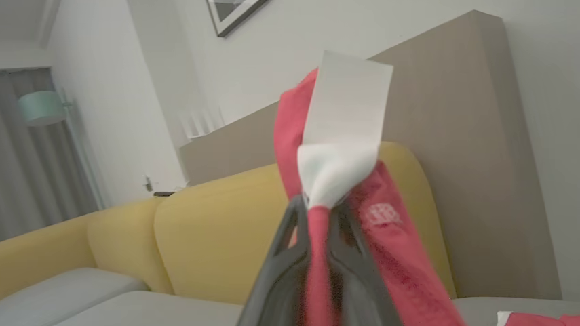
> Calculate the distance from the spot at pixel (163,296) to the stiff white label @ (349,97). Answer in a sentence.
I get 1.19 m.
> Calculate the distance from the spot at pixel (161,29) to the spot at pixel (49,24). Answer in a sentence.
I get 1.59 m.
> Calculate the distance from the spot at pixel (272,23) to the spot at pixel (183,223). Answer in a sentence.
I get 0.91 m.
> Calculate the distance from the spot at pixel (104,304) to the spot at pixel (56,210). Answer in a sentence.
I get 2.21 m.
